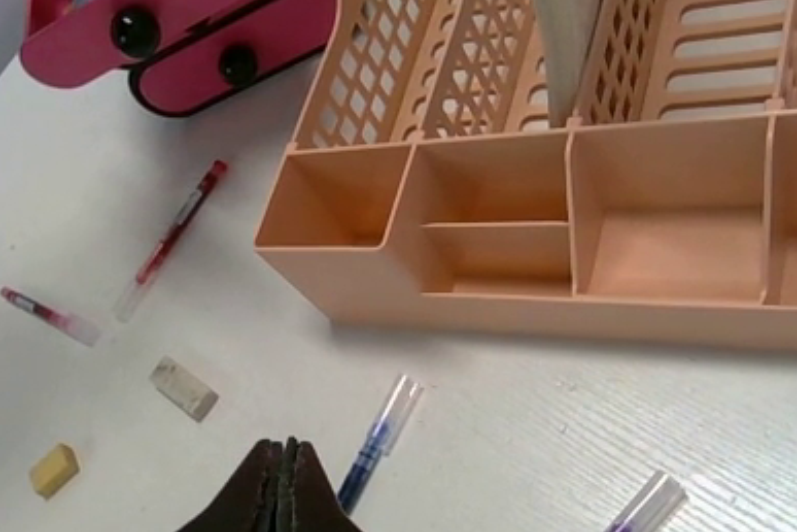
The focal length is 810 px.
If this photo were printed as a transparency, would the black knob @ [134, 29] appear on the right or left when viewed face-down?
Right
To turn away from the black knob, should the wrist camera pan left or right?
Right
